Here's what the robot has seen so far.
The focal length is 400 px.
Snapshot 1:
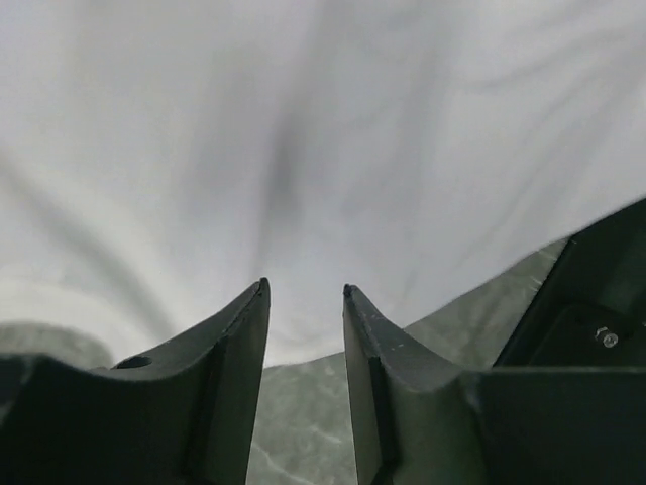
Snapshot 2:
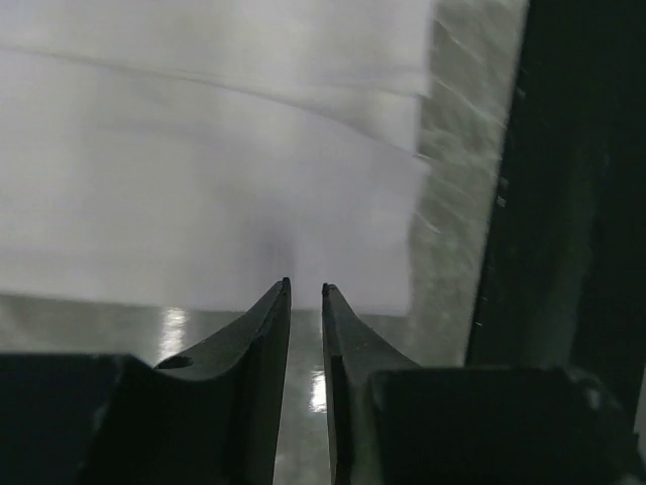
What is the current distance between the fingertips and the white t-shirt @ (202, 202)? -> approx. 9.0 cm
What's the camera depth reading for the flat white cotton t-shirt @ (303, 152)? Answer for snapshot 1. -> approx. 20.0 cm
